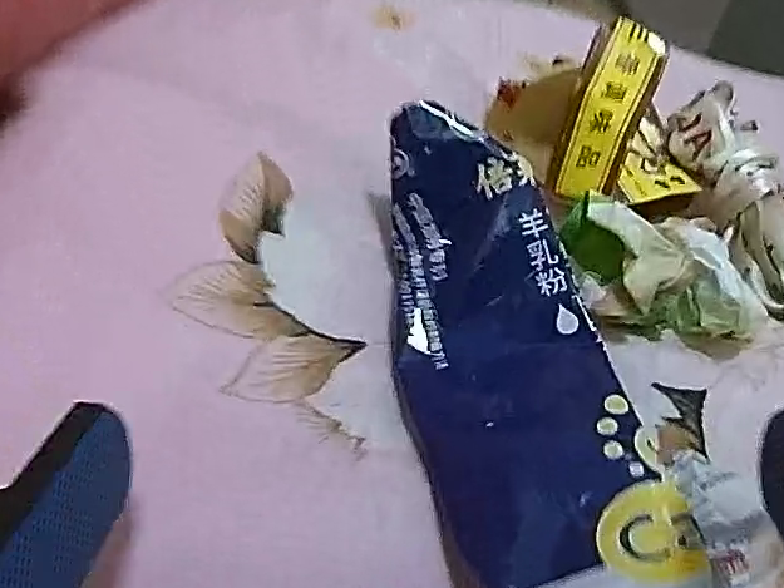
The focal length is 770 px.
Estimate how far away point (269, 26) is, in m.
0.27
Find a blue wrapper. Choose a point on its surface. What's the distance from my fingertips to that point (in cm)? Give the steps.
Where the fingertips would meet: at (437, 394), depth ≈ 13.1 cm
Blue wrapper: at (583, 551), depth ≈ 12.1 cm
Forward = object depth - fingertip depth = 12.1 - 13.1 = -1.0 cm
Right of the fingertips ≈ 2.5 cm
Down from the fingertips ≈ 2.7 cm
Straight-line distance = √(forward² + right² + down²) = √((-1.0)² + 2.5² + 2.7²) = 3.8 cm
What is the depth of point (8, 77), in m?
0.23
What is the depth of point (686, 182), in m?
0.23
